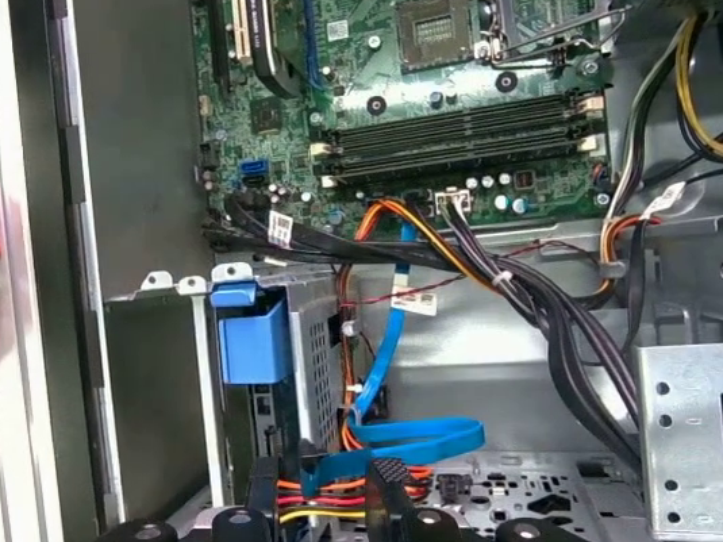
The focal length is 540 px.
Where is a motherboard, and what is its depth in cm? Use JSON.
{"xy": [364, 73], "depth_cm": 33.2}
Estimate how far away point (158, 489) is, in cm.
26.6
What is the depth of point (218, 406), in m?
0.221
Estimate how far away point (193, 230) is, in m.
0.343
